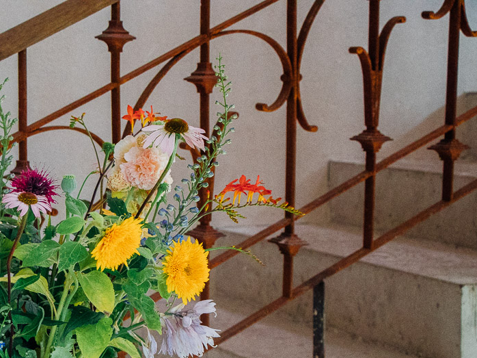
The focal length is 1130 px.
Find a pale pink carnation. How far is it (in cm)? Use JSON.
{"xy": [143, 167], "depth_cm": 143.5}
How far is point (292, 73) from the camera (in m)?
2.088
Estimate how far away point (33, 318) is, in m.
1.446
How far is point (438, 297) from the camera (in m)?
2.233
